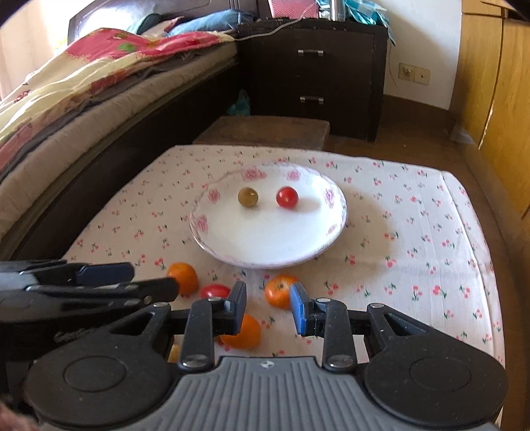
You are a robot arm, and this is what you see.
Sorting the dark dresser and the red tomato near x=287, y=197 by pixel row counted from the top, largest first, which ends up first in the list: the red tomato near x=287, y=197 or the dark dresser?
[A] the dark dresser
[B] the red tomato
[B]
Would an on-camera flash light the red tomato near x=287, y=197 less strongly than the dark dresser?
[A] no
[B] yes
[A]
